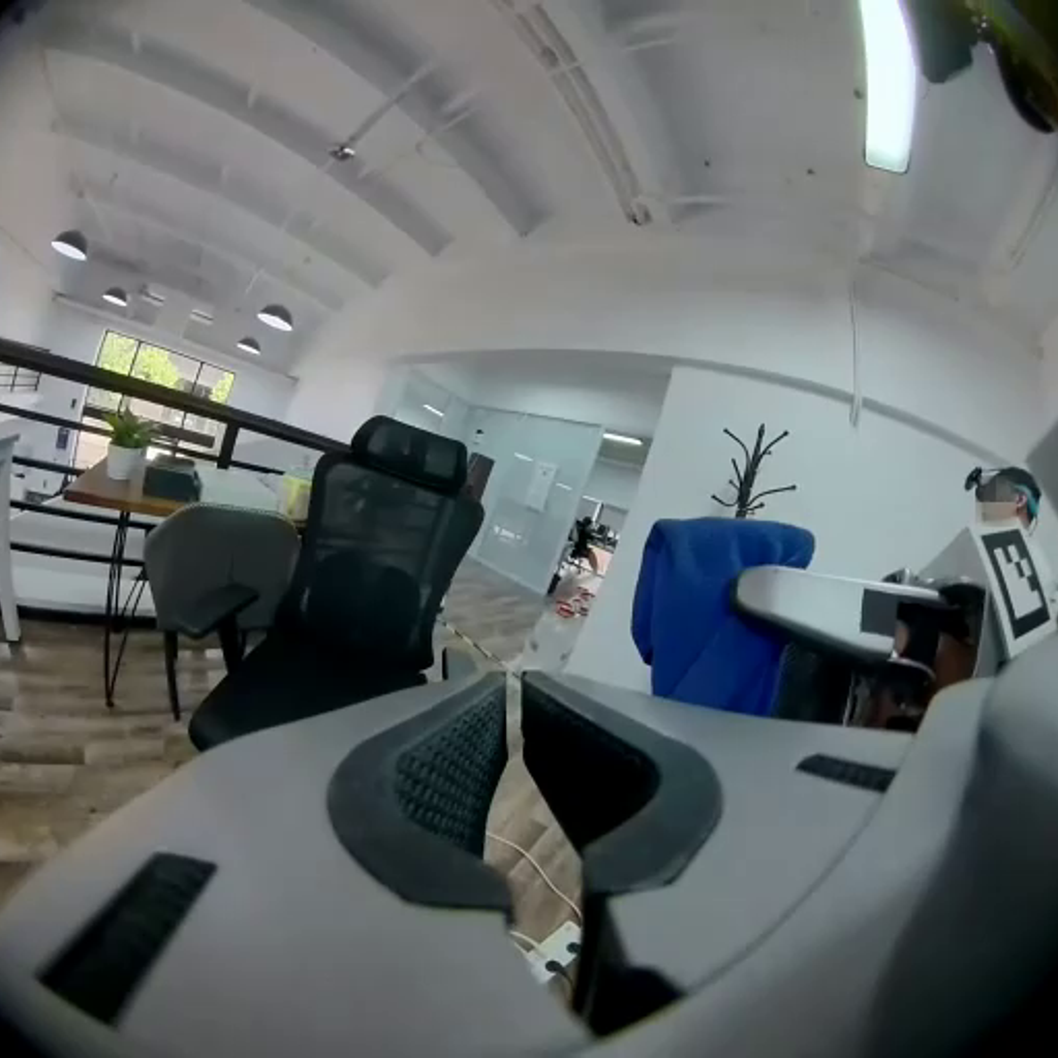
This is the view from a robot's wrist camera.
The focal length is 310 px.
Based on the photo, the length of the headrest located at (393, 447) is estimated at 34cm.
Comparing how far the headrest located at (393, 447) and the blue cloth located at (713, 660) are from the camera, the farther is the headrest.
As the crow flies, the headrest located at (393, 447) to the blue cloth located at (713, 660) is 94cm.
